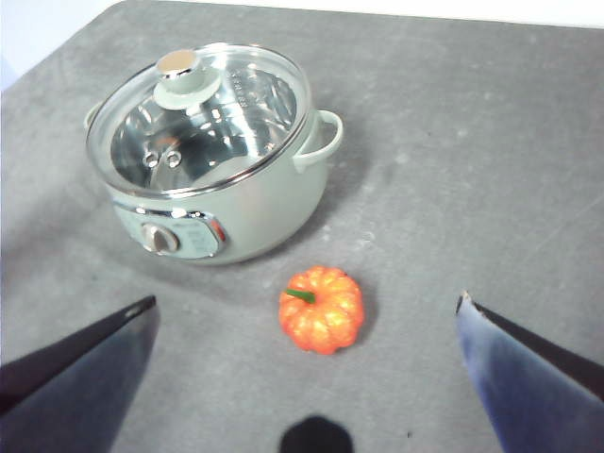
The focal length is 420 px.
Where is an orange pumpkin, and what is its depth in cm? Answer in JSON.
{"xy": [322, 315], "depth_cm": 38.2}
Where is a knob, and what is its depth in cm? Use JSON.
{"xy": [160, 241], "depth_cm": 41.6}
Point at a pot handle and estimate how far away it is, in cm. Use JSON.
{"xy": [303, 159], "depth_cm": 40.8}
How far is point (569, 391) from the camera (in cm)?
8.4
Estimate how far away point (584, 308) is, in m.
0.40
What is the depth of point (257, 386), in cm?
40.3
